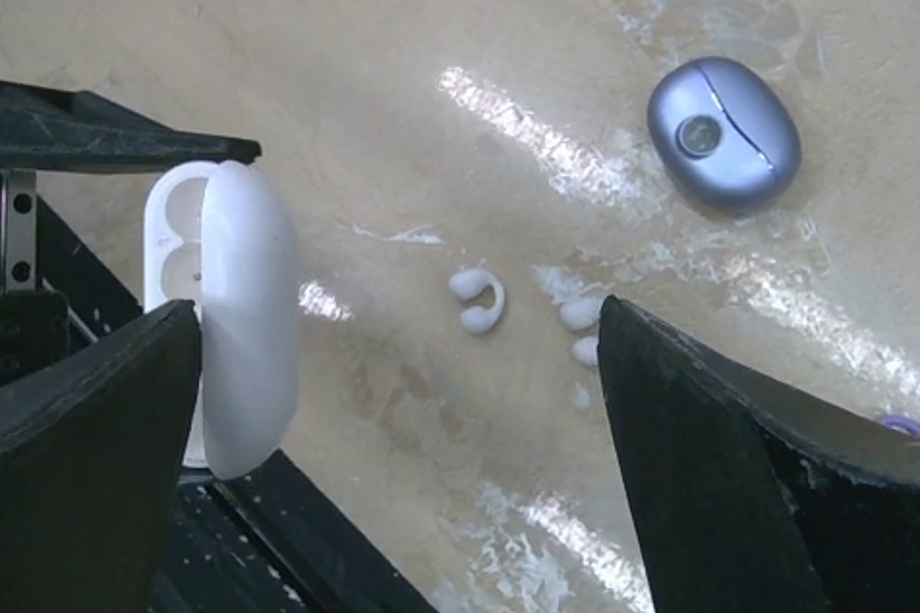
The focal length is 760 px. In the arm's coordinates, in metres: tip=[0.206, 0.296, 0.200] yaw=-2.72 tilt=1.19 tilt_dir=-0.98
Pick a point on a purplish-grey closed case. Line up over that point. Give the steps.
Purplish-grey closed case: at (719, 136)
Where the gripper would land: (573, 384)
Gap right in the picture ≈ 0.066 m
Gap up in the picture ≈ 0.088 m
Picture right, in the arm's axes = (cos(yaw), sin(yaw)) = (cos(-2.72), sin(-2.72)) = (-0.912, -0.409)
Picture up, in the arm's axes = (-sin(yaw), cos(yaw)) = (0.409, -0.912)
Move = gap right × picture right + gap up × picture up = 0.066 × (-0.912, -0.409) + 0.088 × (0.409, -0.912) = (-0.024, -0.107) m
New position = tip + move = (0.206, 0.296) + (-0.024, -0.107) = (0.182, 0.189) m
Distance to move = √((-0.024)² + (-0.107)²) = 0.110 m
Lined up before the move (within 0.02 m)? 0.110 ≥ 0.02, so no
